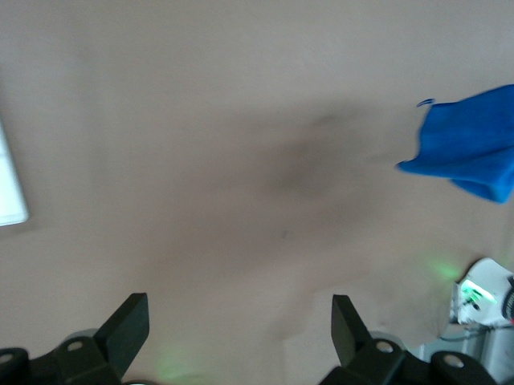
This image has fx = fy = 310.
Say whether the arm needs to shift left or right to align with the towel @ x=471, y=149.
Right.
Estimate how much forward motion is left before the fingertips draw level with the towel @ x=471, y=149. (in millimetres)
The towel @ x=471, y=149: 240mm.
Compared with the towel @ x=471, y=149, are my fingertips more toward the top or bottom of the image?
The fingertips are nearer the bottom of the image than the towel @ x=471, y=149.
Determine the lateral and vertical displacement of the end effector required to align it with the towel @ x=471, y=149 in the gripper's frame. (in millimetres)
It's 280mm right and 101mm up.
